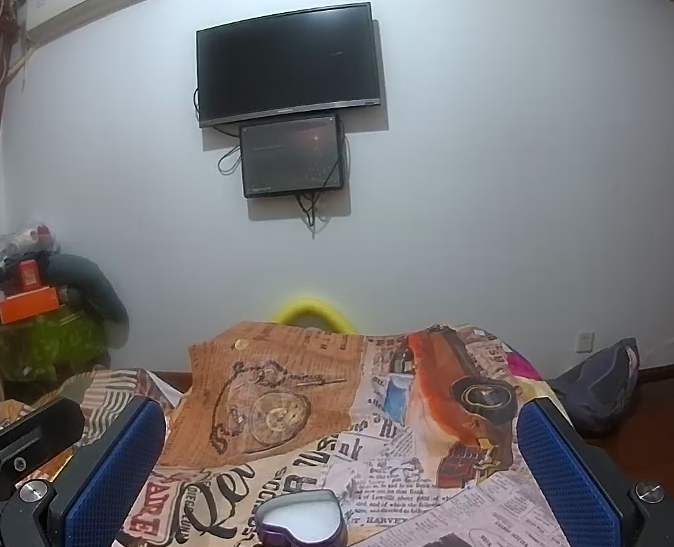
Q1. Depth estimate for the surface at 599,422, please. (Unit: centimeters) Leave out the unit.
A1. 127.0

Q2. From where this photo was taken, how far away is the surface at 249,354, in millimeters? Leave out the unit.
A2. 899

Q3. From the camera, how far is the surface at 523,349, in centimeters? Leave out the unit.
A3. 164.9

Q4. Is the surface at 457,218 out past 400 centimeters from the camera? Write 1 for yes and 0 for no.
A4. 0

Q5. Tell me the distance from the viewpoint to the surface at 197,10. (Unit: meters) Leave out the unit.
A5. 1.513

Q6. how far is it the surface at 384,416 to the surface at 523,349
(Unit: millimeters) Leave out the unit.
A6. 1149

